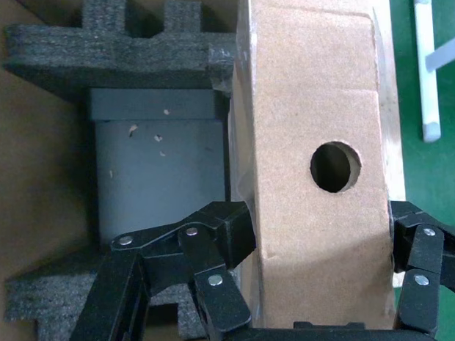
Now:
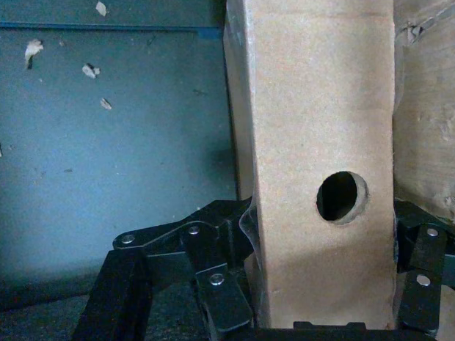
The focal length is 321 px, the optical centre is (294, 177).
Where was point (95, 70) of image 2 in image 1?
[160, 137]
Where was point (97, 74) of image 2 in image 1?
[161, 139]
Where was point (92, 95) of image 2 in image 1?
[157, 149]
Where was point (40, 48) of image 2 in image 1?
[136, 127]
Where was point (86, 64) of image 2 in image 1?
[156, 135]
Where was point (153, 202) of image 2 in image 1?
[180, 206]
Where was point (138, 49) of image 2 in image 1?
[180, 127]
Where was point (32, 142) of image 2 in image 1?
[126, 171]
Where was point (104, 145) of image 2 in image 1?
[159, 174]
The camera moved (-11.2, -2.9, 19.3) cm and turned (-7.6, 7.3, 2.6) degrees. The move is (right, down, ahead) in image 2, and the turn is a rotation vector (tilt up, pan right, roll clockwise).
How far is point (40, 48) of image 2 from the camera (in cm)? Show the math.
In image 1: (136, 127)
Lens distortion: small
With the camera's turn undone = (136, 127) rotated by (7.6, -7.3, -2.6) degrees = (72, 86)
Shift in y = 86 - 48 = 38 px
Pixels from centre = 86 - 177 = -91 px
Depth = (focal length * move down - pixels from centre * move ahead) / shift = (321 * (-2.9) - (-91) * 19.3) / 38 = (-930.9 - (-1756.3)) / 38 = 825.4 / 38 = 21.7 cm
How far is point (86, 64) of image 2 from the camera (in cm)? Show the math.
In image 1: (156, 135)
Lens distortion: small
With the camera's turn undone = (156, 135) rotated by (7.6, -7.3, -2.6) degrees = (97, 94)
Shift in y = 94 - 64 = 30 px
Pixels from centre = 94 - 177 = -83 px
Depth = (focal length * move down - pixels from centre * move ahead) / shift = (321 * (-2.9) - (-83) * 19.3) / 30 = (-930.9 - (-1601.9)) / 30 = 671 / 30 = 22.4 cm
